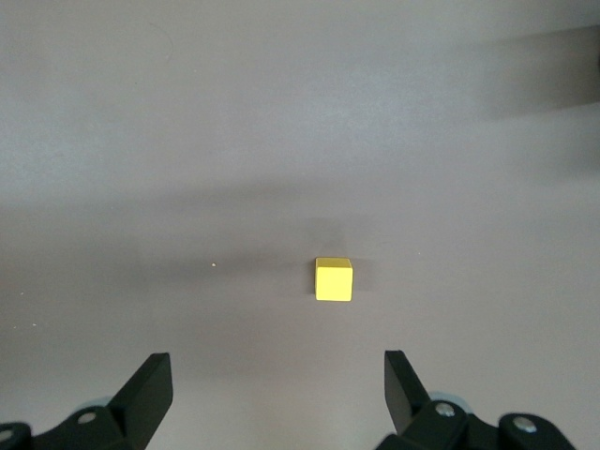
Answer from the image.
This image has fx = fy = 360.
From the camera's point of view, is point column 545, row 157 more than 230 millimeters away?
yes

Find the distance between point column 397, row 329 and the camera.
57.2 centimeters

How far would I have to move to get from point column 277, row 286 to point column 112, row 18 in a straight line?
44.0 centimeters

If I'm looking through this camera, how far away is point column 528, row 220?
53.2 centimeters

